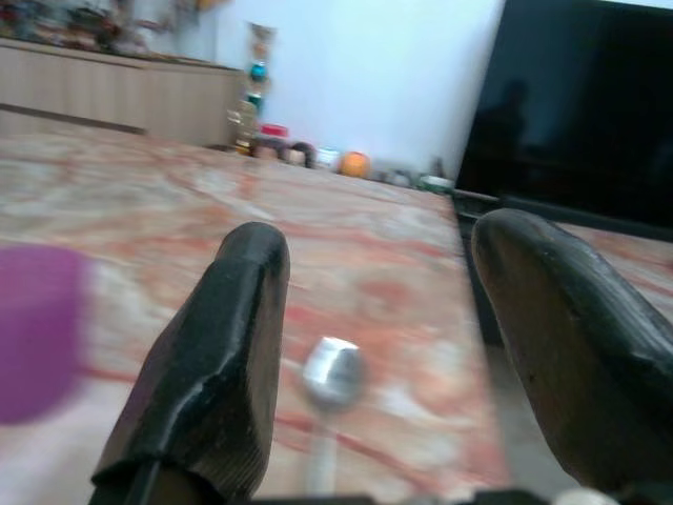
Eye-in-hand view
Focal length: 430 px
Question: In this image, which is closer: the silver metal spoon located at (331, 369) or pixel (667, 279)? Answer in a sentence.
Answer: When the silver metal spoon located at (331, 369) and pixel (667, 279) are compared by distance to the camera, the closer is the silver metal spoon located at (331, 369).

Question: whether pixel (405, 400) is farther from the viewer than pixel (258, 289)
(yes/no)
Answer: yes

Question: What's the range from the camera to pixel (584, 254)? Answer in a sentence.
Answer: Pixel (584, 254) has a depth from the camera of 7.2 cm.

